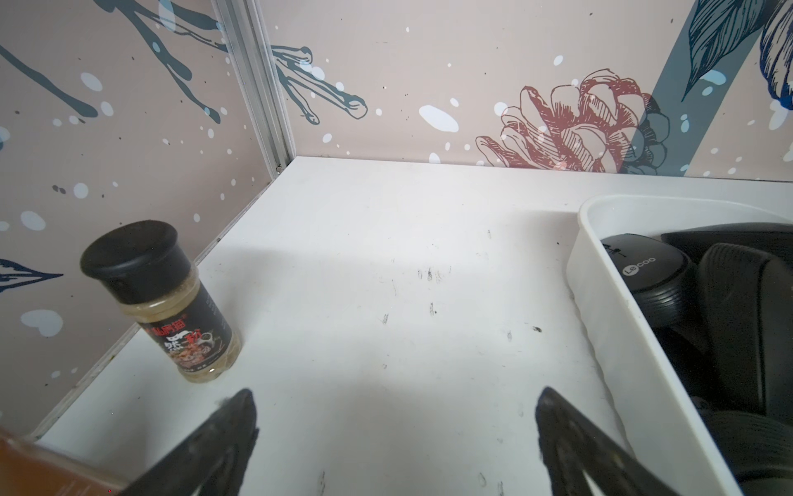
the white bin near x=601, y=327 left-right offset relative to the gripper - right 13.7 centimetres
the white bin near x=601, y=327 depth along approach from the jaw tips - 7.8 centimetres
